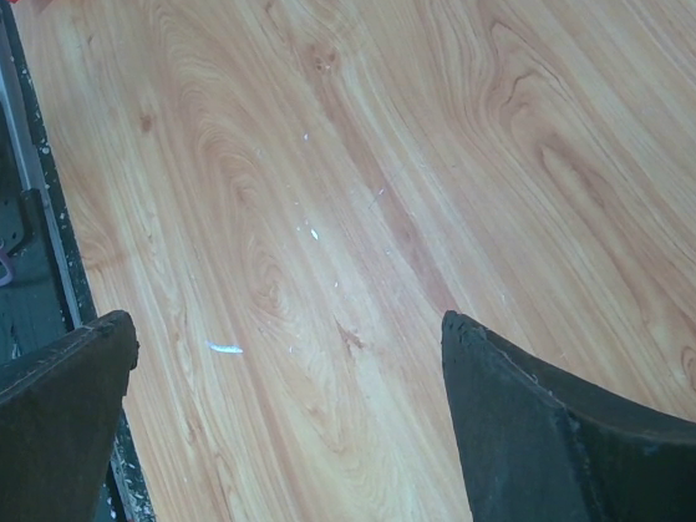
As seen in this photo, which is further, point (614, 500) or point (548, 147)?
point (548, 147)

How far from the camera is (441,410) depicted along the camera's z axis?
311mm

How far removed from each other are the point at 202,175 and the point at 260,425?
0.194 metres

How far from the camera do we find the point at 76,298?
1.496 feet

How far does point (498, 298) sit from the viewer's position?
1.007ft

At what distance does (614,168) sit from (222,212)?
0.845 ft

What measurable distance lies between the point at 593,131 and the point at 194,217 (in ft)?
0.907

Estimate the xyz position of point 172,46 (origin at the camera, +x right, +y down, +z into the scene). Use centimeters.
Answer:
(-15.0, -18.3, 44.4)

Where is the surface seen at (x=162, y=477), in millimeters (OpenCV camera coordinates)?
(-139, 162, 388)

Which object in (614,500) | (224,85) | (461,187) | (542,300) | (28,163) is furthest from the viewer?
(28,163)

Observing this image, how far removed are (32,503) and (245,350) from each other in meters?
0.284

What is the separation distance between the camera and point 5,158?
512 millimetres

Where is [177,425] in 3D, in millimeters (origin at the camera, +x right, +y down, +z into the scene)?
(-128, 123, 388)

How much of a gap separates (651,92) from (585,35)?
4.9 cm

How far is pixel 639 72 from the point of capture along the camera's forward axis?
29.2 centimetres

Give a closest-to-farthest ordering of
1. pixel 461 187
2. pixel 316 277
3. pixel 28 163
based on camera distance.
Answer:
pixel 461 187 → pixel 316 277 → pixel 28 163

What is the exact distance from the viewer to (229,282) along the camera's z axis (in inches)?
15.20

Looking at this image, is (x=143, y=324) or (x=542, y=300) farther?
(x=143, y=324)

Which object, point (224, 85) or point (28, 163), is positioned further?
point (28, 163)

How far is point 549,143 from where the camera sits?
0.306m

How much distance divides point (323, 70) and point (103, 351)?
0.301 meters

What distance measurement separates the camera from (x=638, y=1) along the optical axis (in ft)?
0.975

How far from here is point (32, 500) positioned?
8.9 centimetres
